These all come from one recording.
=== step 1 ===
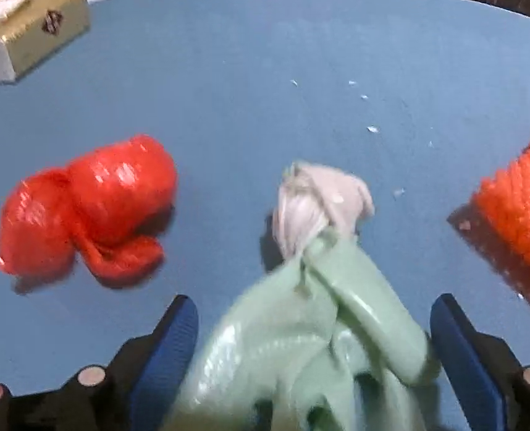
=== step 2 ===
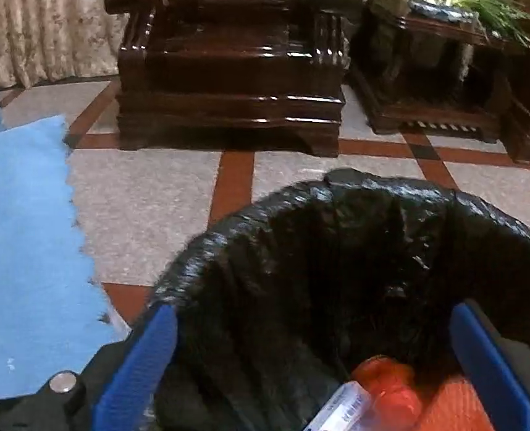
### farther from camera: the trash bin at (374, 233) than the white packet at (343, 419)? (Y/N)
N.

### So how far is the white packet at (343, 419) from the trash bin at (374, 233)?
Somewhere around 22.9 cm.

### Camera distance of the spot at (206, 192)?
116.1 cm or so.

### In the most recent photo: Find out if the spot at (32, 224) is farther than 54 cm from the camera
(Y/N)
N.

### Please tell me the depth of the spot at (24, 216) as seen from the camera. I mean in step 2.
About 31.2 cm.

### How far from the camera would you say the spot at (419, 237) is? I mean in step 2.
Maybe 30.1 cm.

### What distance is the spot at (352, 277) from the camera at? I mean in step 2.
About 32.4 cm.

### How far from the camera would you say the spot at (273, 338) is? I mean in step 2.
It's 31.0 cm away.

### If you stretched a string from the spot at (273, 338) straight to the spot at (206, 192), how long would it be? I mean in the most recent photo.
It's about 88.8 cm.

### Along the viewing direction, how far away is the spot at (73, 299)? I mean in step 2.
The spot at (73, 299) sits about 24.8 cm away.

